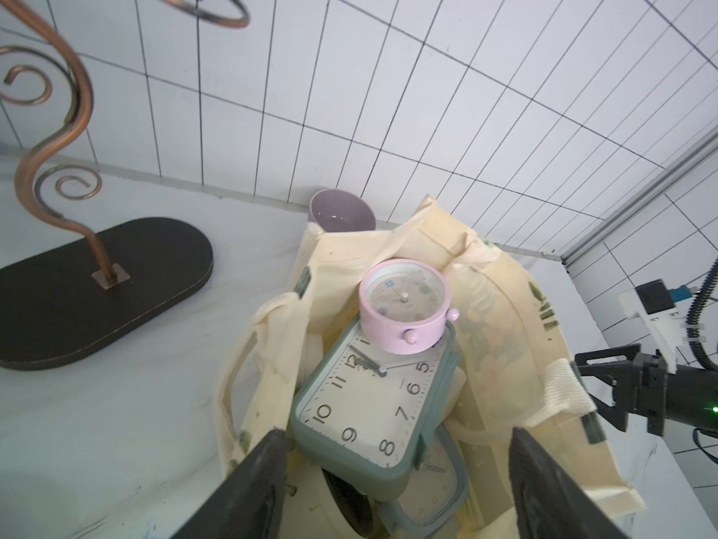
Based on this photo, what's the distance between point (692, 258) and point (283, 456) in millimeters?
904
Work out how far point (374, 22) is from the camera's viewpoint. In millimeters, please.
390
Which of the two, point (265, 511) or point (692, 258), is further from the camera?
point (692, 258)
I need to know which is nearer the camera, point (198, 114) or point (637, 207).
point (198, 114)
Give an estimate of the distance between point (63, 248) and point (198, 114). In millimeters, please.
227
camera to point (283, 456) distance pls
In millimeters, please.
94
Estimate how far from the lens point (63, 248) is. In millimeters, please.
375
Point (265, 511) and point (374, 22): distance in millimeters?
474
